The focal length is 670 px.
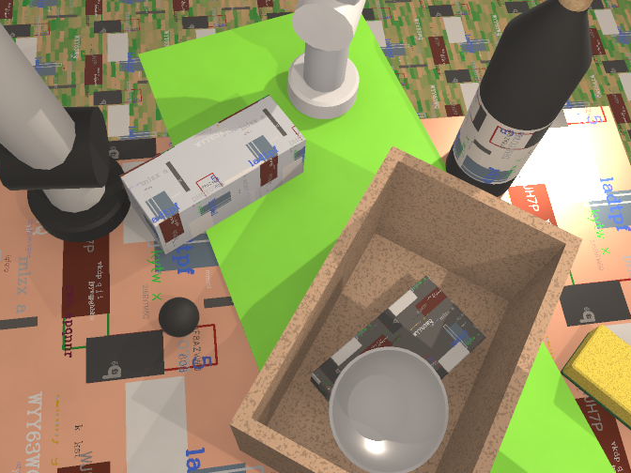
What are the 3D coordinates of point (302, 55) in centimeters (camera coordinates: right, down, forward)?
(-1.6, -23.1, 85.5)

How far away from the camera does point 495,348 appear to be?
702 millimetres

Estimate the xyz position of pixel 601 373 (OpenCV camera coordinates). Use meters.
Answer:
(0.308, 0.147, 0.707)

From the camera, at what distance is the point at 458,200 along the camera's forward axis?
0.645 meters

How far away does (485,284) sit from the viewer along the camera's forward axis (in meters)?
0.761

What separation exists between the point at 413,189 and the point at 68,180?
343 millimetres

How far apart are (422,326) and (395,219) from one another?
12.2cm

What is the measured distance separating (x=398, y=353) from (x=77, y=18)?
4.702 feet

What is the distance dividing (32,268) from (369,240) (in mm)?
380

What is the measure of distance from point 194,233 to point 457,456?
0.375 m

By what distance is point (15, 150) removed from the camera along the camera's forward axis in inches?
23.78

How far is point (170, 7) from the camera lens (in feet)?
5.732

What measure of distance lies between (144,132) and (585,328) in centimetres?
114.6

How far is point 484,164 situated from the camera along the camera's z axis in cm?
75.4

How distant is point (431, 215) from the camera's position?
0.694m

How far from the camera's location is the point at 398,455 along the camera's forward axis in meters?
0.642

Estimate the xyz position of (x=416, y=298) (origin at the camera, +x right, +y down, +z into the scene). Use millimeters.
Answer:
(110, 68, 720)

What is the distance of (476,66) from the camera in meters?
1.728
